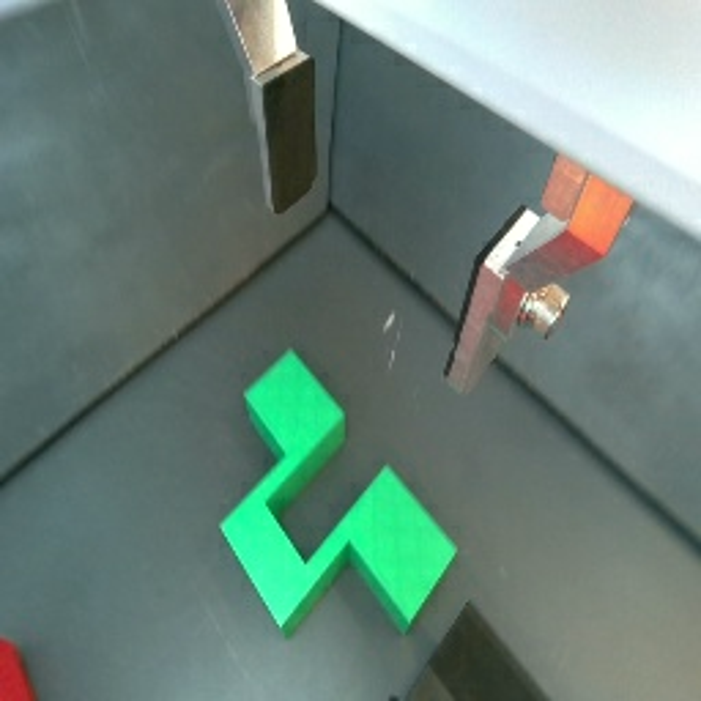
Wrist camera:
Query: What depth would a depth sensor at the camera report for the spot at pixel (280, 521)? [mm] Leave out the unit.
Result: 300
Query: does the spot at pixel (423, 78) sit closer to the lens than the floor at (329, 507) does
Result: no
Query: In this picture, how far from the camera is the spot at pixel (83, 338)? [mm] Leave out the unit.
Result: 329
